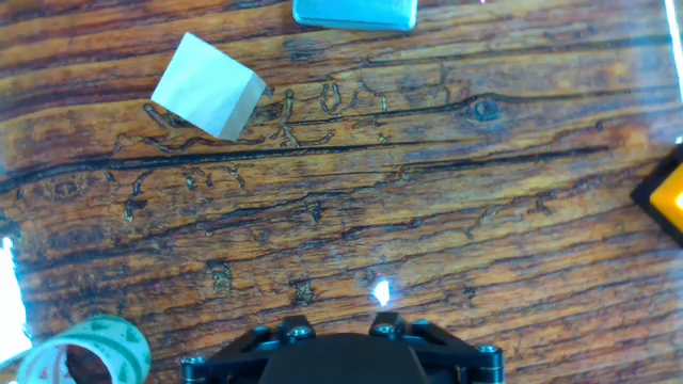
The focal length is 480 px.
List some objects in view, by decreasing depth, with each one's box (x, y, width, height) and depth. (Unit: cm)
green tape roll: [17, 316, 135, 68]; 41.7 cm
white cube: [152, 32, 114, 109]; 37.5 cm

